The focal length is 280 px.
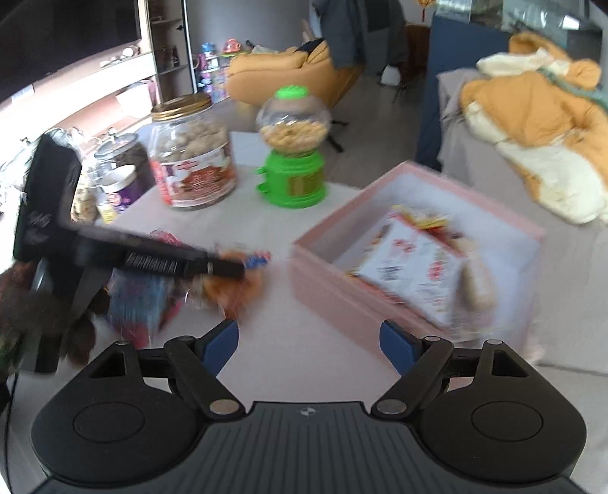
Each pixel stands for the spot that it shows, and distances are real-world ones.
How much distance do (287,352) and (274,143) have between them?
0.23 m

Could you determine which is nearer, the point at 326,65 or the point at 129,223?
the point at 129,223

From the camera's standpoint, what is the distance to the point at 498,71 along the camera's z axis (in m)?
0.70

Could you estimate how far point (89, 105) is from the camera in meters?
1.29

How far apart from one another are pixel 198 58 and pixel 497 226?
3.04m

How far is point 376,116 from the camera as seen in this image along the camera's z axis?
2146 millimetres

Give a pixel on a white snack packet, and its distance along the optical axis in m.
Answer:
(410, 274), 0.220 m

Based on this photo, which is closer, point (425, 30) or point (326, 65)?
point (326, 65)

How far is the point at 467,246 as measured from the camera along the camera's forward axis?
277mm

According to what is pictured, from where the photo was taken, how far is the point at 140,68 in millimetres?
1507

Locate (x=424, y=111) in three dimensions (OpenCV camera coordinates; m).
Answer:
(0.607, -0.763, 1.257)

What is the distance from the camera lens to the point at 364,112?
7.228 feet

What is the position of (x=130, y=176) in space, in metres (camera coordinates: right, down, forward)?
(-0.350, -0.158, 0.462)

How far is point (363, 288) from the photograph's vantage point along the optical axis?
0.619 ft

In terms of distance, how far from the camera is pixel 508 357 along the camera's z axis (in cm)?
6.8

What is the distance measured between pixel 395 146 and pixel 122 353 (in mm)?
1910

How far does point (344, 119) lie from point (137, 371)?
2296mm

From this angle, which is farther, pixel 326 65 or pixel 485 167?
pixel 326 65
